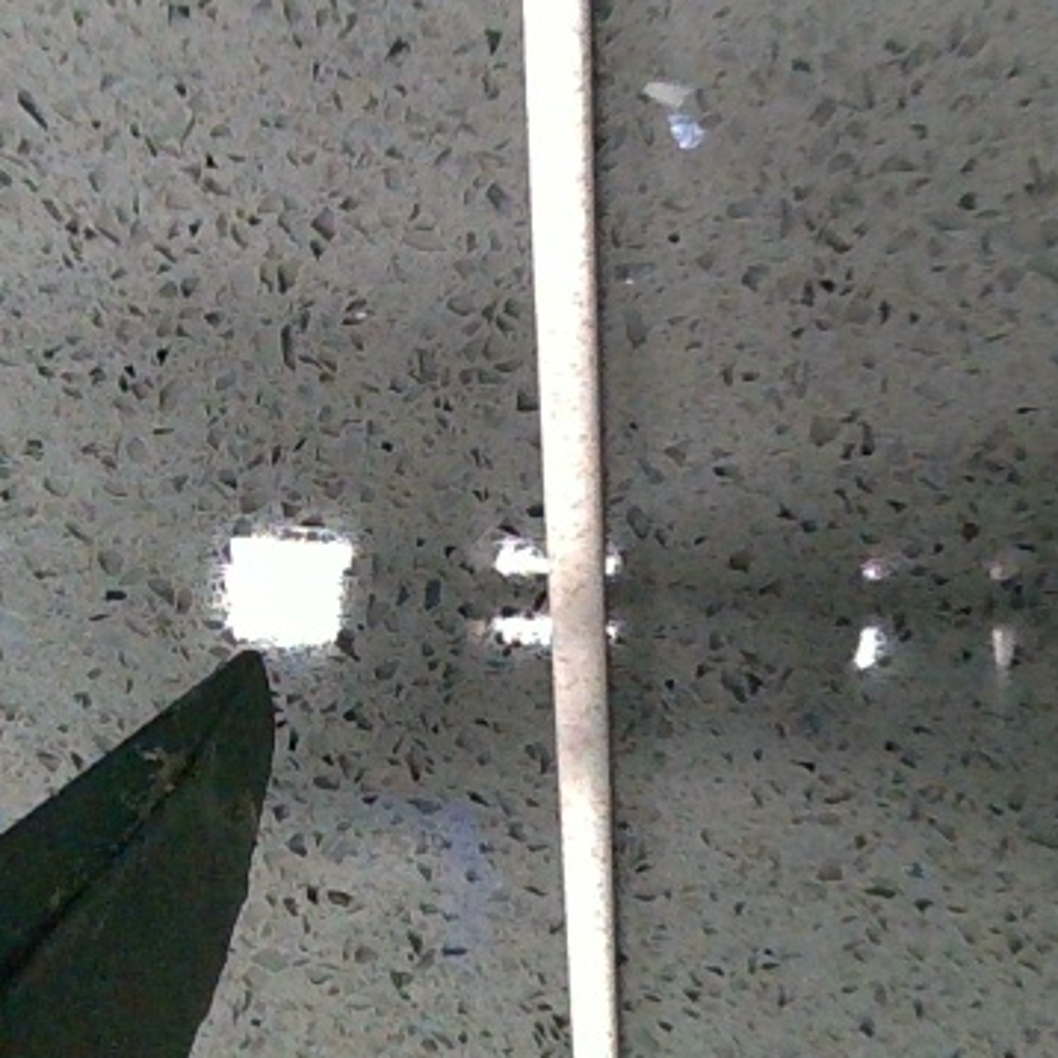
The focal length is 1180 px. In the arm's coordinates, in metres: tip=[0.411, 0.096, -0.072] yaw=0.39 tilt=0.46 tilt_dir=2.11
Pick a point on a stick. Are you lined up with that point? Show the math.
Stick: pixel (565, 409)
Going straight down, the gripper lands at: (730, 615)
Error right in the picture: about -0.017 m
Error up in the picture: about 0.022 m
Picture right, in the arm's axes = (cos(yaw), sin(yaw)) = (cos(0.39), sin(0.39)) = (0.925, 0.380)
Picture up, in the arm's axes = (-sin(yaw), cos(yaw)) = (-0.380, 0.925)
Move = error right * picture right + error up * picture up = -0.017 * (0.925, 0.380) + 0.022 * (-0.380, 0.925) = (-0.024, 0.014) m
Target = tip + move = (0.411, 0.096) + (-0.024, 0.014) = (0.387, 0.110) m
Distance to move = sqrt((-0.024)^2 + 0.014^2) = 0.028 m
Lined up (within 0.02 m)? 0.028 >= 0.02, so no
